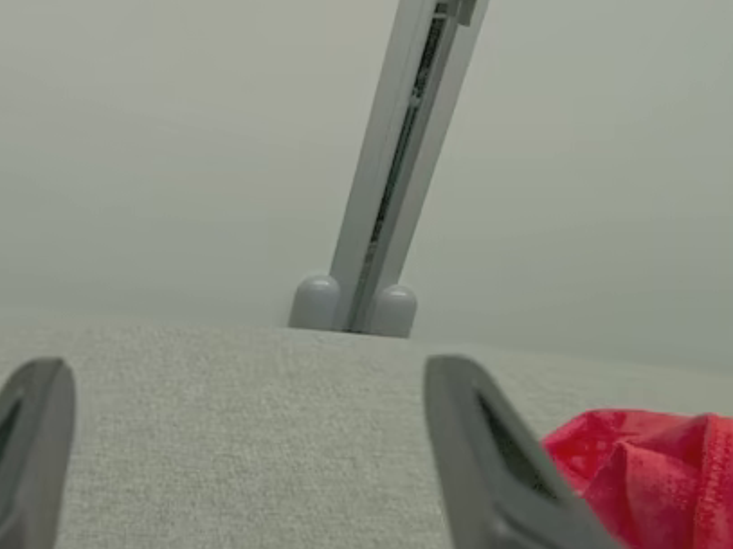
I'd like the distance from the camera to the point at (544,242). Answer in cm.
Roughly 81.8 centimetres from the viewpoint.
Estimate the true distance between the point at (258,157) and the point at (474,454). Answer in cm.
It's about 65.0 centimetres.
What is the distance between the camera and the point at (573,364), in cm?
Close to 48.2 centimetres.
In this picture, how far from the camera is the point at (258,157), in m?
It's 0.720 metres away.
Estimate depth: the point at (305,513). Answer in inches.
11.6 inches.
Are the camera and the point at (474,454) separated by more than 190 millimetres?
nope
